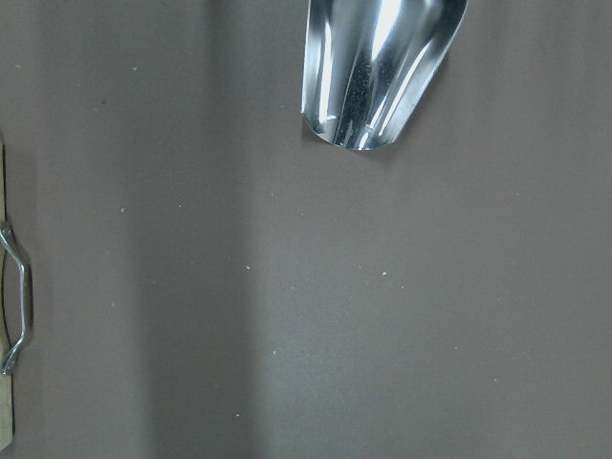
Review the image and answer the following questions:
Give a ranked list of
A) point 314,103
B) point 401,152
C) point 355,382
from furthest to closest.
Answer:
point 355,382 → point 401,152 → point 314,103

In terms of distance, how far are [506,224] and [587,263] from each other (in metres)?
0.068

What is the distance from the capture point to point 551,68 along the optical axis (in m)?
0.312

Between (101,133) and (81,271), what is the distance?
105 mm

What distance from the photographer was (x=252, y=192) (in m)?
0.327

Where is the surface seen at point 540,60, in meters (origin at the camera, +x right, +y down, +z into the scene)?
(0.165, -0.118, 0.312)

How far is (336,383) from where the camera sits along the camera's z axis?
0.344 m

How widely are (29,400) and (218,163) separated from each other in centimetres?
24.3

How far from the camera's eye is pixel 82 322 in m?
0.342

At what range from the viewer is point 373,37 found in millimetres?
288

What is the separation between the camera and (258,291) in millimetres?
336

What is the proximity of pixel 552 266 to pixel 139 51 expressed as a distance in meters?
0.341

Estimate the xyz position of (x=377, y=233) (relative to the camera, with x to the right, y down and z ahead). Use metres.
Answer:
(0.052, 0.004, 0.329)

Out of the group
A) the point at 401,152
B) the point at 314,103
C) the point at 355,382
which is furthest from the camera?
the point at 355,382

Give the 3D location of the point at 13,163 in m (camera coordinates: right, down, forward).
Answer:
(-0.218, -0.048, 0.328)

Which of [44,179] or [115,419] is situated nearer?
[44,179]

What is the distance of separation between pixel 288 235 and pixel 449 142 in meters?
0.136

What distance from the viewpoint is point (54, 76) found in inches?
12.60

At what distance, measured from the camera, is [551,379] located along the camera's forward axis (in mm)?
339

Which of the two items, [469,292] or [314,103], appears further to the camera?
[469,292]

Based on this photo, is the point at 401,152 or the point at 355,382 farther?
the point at 355,382

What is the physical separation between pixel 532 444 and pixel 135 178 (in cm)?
36.8

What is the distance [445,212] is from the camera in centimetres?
32.6
